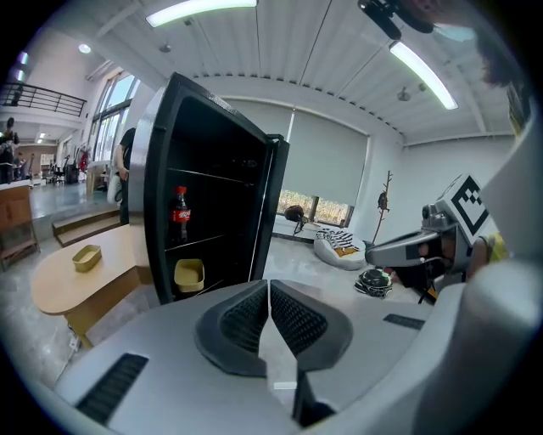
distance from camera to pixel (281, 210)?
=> It's about 8.8 ft away.
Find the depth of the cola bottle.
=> About 1.0 ft.
